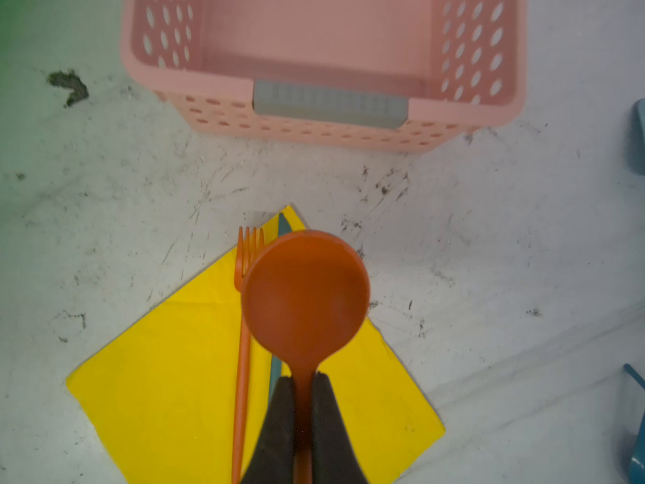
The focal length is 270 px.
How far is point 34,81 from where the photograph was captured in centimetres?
18.5

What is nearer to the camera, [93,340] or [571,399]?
[93,340]

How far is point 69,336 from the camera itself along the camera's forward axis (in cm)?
18.1

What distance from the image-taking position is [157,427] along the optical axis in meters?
0.19

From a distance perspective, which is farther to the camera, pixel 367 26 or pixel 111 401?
pixel 367 26

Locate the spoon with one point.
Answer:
(304, 293)

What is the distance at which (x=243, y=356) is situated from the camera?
0.20m

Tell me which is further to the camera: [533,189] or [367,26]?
[533,189]

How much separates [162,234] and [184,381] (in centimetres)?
10.1

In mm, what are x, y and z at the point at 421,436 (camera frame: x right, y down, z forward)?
(74, 138, 218)

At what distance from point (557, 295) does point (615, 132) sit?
0.491ft

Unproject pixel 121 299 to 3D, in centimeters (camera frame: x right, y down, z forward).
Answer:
(-14.7, 4.0, 18.8)

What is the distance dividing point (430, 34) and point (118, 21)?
0.25 meters

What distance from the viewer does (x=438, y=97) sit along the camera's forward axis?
22.2 centimetres

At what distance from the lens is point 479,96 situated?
0.584 feet

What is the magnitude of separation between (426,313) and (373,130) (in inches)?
5.42

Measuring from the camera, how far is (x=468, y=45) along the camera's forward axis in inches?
7.55

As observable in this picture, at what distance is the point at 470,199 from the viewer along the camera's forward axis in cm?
23.8
